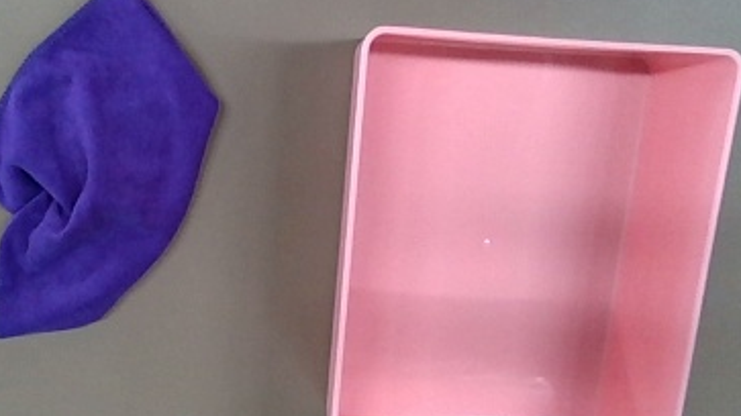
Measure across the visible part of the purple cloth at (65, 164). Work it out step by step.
Real size ≈ 16.2 cm
Edge pixels: (0, 99), (157, 256)
Size in the image = √((157 − 0)² + (256 − 99)²) = 222 px
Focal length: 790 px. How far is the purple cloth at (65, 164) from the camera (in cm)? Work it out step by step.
Depth = focal length × real size / size in the image = 790 × 16.2 / 222 = 57.6 cm
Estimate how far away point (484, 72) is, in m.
0.579
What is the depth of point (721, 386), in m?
0.638
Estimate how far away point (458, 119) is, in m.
0.586
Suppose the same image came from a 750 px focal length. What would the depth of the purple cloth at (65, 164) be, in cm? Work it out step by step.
Depth = focal length × real size / size in the image = 750 × 16.2 / 222 = 54.7 cm
